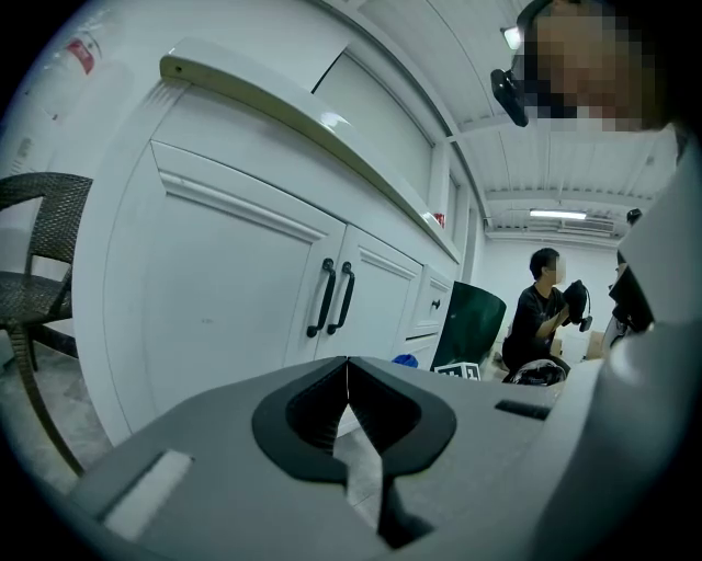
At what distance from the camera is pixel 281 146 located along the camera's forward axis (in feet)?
0.582

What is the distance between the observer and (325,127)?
18.0 cm

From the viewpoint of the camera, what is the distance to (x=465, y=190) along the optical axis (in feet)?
7.531

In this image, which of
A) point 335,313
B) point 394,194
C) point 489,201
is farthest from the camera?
point 489,201

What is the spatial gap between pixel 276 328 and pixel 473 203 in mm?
3813

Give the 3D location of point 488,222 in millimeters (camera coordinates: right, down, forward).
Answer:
(3356, -1263, 3175)

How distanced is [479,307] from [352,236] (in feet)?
2.857

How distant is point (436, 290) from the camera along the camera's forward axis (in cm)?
53.7

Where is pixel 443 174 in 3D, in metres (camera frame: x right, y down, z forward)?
(1.132, -1.205, 1.636)

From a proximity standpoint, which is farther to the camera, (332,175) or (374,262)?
(374,262)

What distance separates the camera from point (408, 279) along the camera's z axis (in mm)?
418

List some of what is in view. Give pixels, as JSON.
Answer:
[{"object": "wicker chair", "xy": [33, 273]}, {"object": "person", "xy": [536, 312]}]

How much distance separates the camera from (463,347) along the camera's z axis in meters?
0.779

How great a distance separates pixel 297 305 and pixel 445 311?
0.674 meters

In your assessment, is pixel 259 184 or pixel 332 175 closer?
pixel 259 184

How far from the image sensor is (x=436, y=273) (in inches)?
19.52

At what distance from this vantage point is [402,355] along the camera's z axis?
0.418 metres

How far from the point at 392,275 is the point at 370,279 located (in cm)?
7.3
